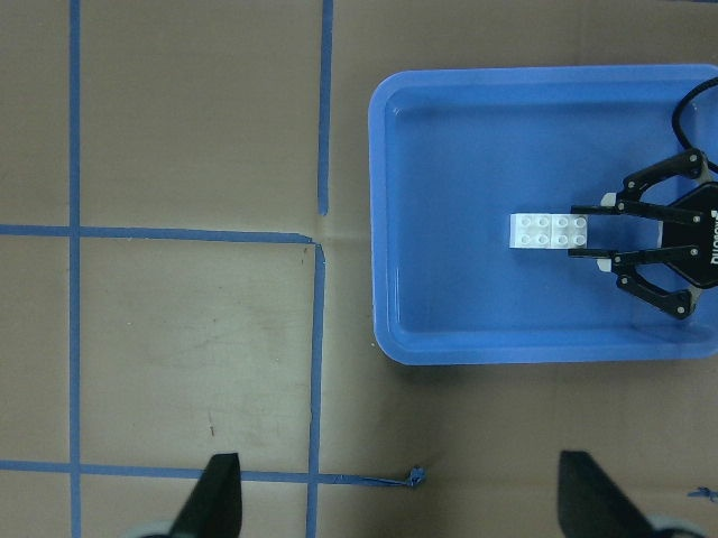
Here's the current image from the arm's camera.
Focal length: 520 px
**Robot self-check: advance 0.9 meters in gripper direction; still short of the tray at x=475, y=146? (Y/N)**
N

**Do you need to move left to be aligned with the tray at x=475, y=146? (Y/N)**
N

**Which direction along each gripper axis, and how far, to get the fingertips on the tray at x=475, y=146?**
right 0.095 meters; up 0.140 meters; forward 0.347 meters

